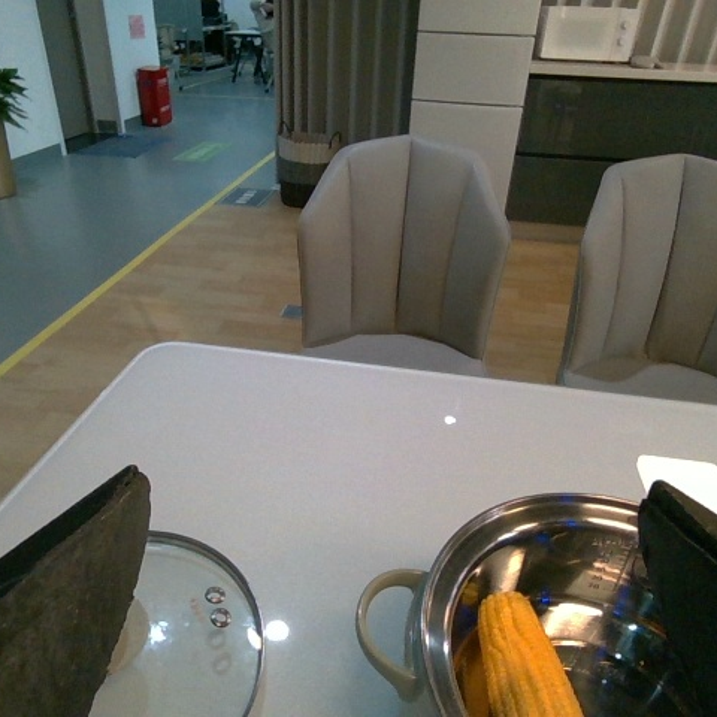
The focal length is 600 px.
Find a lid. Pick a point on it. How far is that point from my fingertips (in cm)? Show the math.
Where the fingertips would meet: at (390, 494), depth ≈ 10.2 cm
Lid: at (197, 660), depth ≈ 44.8 cm
Ahead = object depth − fingertip depth = 44.8 − 10.2 = 34.6 cm
Right of the fingertips ≈ -11.5 cm
Down from the fingertips ≈ 19.9 cm
Distance = √(ahead² + right² + down²) = √(34.6² + (-11.5)² + 19.9²) = 41.5 cm
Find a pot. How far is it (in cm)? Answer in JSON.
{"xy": [563, 548], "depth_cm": 40.7}
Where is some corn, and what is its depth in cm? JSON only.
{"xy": [526, 678], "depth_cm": 32.5}
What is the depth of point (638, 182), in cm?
128.3
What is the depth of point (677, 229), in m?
1.301
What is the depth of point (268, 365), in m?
0.838
